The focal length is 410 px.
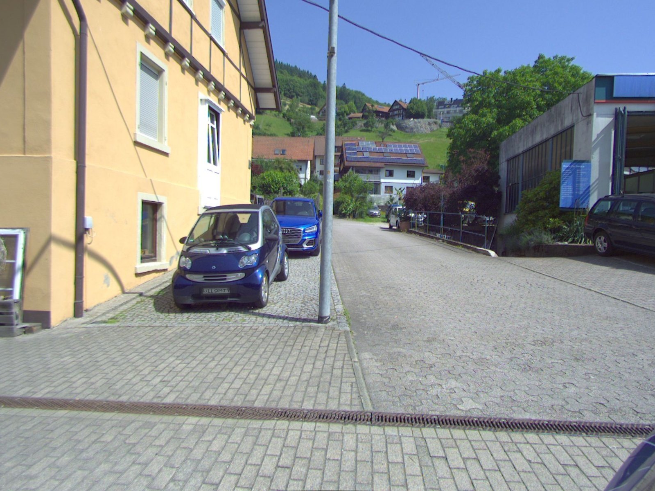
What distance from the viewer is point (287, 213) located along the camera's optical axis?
11196 mm

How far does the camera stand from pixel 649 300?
6232 millimetres

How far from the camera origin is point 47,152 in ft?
18.7

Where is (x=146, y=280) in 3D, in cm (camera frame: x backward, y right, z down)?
(-813, -361, 68)

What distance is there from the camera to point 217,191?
11.4 meters

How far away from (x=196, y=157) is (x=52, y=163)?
4.80 meters

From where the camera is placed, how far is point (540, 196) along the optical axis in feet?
46.4

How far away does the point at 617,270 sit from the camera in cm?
850

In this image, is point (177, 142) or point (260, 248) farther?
point (177, 142)

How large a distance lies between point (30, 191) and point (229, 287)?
302 cm

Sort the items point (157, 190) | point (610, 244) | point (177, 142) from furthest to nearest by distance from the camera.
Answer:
point (610, 244) → point (177, 142) → point (157, 190)

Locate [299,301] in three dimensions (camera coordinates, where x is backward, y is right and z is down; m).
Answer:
(-6.67, -0.47, 0.88)

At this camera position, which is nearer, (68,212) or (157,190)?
(68,212)

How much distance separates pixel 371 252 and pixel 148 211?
20.1 ft

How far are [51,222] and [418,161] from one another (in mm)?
71627

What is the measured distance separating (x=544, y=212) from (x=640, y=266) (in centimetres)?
537

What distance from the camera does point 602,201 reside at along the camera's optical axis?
35.1ft

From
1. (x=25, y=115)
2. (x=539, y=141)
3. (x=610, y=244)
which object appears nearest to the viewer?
(x=25, y=115)

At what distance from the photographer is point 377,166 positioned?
234 feet

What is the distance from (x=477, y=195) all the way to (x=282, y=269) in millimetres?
16828

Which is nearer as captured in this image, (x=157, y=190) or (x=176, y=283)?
(x=176, y=283)

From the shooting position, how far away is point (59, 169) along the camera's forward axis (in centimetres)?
576

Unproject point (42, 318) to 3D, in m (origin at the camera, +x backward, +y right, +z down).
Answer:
(-5.72, -3.99, 0.99)
